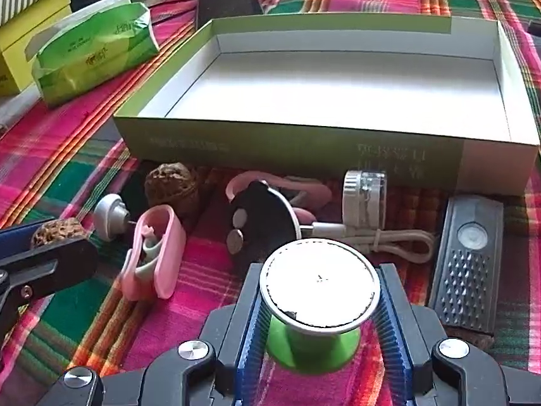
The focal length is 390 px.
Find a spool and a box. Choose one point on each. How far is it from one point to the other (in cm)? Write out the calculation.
Spool: at (319, 288), depth: about 10.3 cm
Box: at (424, 99), depth: about 24.6 cm
Gap across the image: about 10.6 cm
Depth gap = 24.6 - 10.3 = 14.3 cm
Total distance = sqrt(gap across the image^2 + depth gap^2) = sqrt(10.6^2 + 14.3^2) = 17.8 cm
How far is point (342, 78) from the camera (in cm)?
27.4
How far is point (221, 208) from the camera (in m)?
0.20
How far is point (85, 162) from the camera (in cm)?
24.9
